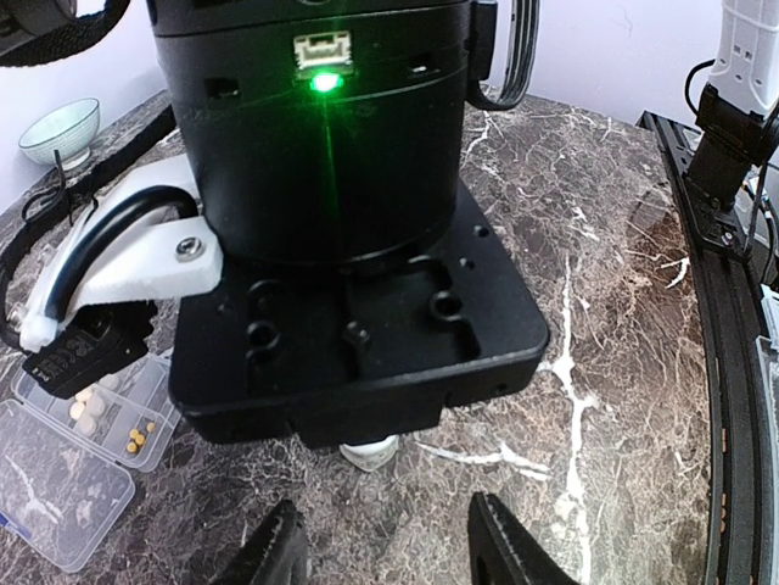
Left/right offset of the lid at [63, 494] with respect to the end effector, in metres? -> left by 0.184
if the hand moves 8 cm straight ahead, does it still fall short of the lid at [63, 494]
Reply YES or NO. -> NO
